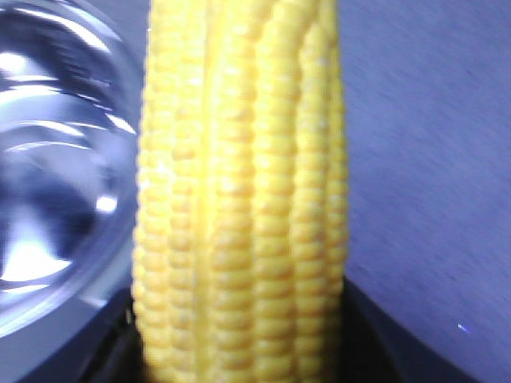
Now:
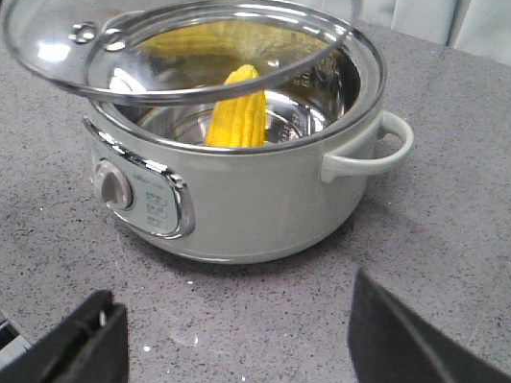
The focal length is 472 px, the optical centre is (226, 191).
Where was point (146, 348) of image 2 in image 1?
out of view
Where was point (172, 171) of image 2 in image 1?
out of view
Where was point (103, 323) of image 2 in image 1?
on the gripper
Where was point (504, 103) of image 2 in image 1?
[380, 26]
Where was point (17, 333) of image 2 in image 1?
out of view
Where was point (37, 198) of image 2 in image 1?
out of view
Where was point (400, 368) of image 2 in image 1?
on the gripper
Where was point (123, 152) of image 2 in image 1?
out of view
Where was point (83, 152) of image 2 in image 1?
out of view
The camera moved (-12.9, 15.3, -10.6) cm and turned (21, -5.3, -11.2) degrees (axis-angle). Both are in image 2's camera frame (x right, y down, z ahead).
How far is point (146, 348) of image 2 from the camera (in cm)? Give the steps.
In image 1: out of view, so can't triangulate
Depth by eye ≈ 34.5 cm
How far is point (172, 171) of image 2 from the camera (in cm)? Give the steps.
In image 1: out of view, so can't triangulate
Depth by eye ≈ 31.2 cm
